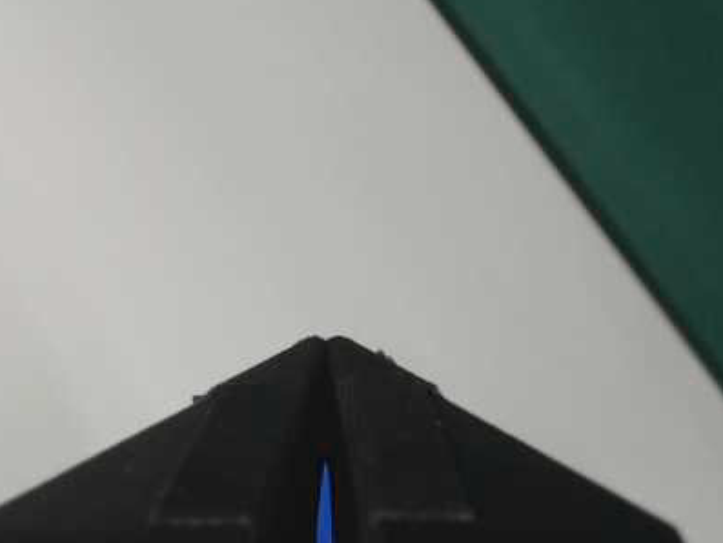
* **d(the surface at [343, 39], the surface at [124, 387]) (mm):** 123
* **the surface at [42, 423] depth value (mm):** 311
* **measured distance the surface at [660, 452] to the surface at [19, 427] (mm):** 166
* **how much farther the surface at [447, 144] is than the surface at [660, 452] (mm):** 46
